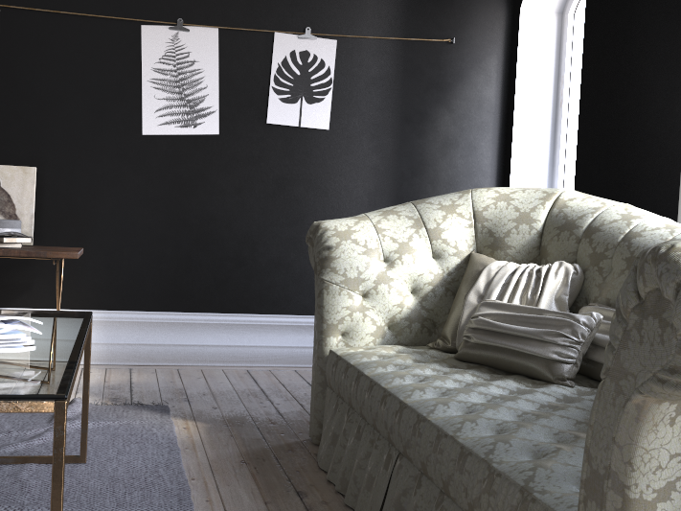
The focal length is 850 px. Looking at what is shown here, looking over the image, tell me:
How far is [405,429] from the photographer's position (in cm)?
245

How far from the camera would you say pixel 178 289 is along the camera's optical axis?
17.2ft

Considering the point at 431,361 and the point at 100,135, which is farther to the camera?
the point at 100,135

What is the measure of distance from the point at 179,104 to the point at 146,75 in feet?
0.87

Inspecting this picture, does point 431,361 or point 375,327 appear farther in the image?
point 375,327

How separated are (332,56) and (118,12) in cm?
134

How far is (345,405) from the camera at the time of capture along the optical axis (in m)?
3.18

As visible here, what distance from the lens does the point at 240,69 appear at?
5.25m

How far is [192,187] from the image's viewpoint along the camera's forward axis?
17.1 ft

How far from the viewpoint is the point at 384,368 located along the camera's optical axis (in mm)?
2995

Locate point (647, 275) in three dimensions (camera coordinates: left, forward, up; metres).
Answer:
(-0.47, 1.31, -0.03)

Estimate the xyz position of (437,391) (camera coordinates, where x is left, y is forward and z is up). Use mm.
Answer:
(-294, 2599, -414)

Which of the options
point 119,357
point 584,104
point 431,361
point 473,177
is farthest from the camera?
point 473,177

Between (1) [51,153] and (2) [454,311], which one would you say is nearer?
(2) [454,311]

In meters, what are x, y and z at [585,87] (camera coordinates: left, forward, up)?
(-1.36, 4.76, 0.93)

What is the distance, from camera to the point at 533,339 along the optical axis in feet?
9.37

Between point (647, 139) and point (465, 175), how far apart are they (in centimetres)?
162

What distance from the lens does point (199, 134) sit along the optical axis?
17.1ft

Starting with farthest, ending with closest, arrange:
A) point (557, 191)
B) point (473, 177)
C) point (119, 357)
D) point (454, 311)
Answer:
1. point (473, 177)
2. point (119, 357)
3. point (557, 191)
4. point (454, 311)

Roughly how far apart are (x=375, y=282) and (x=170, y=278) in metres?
2.03

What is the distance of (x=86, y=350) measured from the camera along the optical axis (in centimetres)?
308

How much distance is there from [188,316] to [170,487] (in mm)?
2419

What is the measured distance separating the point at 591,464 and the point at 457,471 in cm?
63
